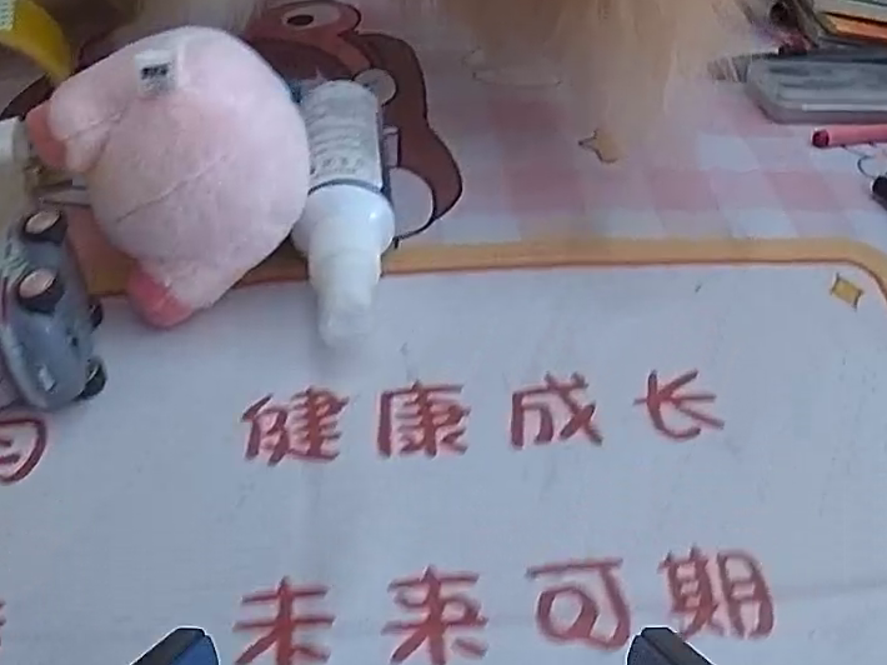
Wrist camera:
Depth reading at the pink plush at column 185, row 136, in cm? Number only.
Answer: 24.0
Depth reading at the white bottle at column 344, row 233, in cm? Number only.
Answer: 27.4
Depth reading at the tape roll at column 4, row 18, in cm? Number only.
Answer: 29.1
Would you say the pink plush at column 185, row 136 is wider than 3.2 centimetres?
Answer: yes
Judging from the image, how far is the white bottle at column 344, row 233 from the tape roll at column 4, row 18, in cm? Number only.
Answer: 15.8
